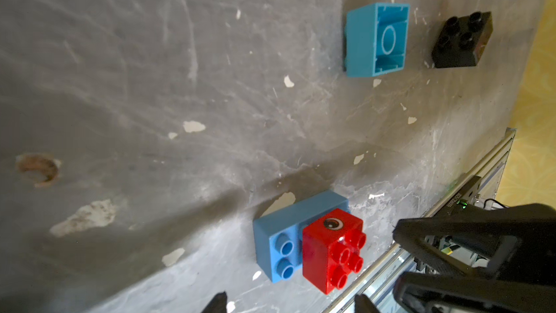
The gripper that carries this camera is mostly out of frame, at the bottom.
how much further forward from the jaw tips to the long blue brick near (277, 236)
Report lengths in centimetres. 3.2 cm
how much further forward from the jaw tips to the black brick near (462, 39)
Report lengths in centimetres. 14.9 cm
how much further forward from the jaw tips to the red lego brick near (334, 249)
Report lengths in centimetres. 2.4 cm
